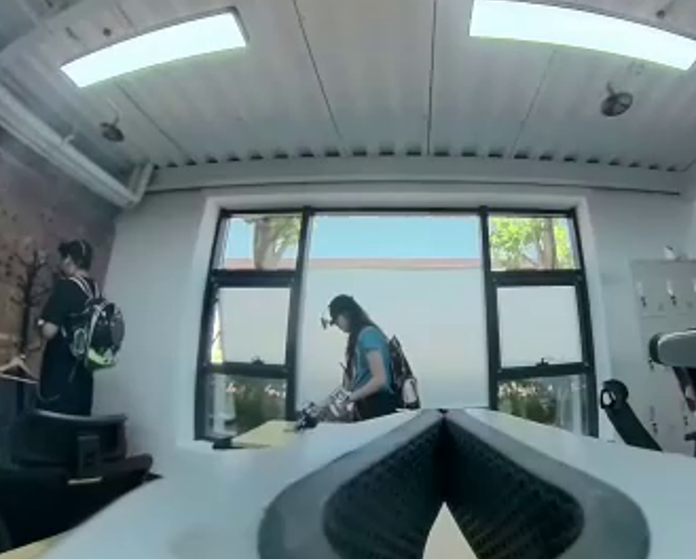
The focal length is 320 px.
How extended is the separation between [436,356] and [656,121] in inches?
103.94

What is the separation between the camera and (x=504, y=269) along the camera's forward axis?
101.33 inches

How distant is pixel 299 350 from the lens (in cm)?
279.4

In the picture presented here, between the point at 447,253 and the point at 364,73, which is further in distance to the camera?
the point at 447,253

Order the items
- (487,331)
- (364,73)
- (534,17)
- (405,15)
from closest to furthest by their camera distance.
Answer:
(534,17), (405,15), (364,73), (487,331)

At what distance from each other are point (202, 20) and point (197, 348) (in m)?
2.488

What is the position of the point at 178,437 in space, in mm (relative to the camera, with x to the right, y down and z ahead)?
(-1419, 1270, 2498)

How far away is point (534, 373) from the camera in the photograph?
2363mm

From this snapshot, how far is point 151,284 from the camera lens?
280.8cm

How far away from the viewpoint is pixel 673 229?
2.014 meters

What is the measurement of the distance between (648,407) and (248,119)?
352.8cm

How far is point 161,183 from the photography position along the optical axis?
9.735 feet

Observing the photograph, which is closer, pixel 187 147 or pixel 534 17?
pixel 534 17

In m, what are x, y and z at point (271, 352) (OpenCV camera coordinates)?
(-0.666, 0.628, 2.830)

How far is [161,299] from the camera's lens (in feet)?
9.082

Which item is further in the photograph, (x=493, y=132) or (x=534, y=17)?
(x=493, y=132)

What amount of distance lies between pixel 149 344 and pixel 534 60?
3544 millimetres

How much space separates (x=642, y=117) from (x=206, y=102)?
3.235 m

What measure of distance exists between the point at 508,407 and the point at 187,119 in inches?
137.29

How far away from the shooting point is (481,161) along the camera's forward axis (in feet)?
7.935

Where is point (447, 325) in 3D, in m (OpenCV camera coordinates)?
(0.826, 0.398, 2.608)

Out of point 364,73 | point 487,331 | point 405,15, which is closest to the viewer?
point 405,15

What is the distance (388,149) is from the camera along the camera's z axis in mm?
2461
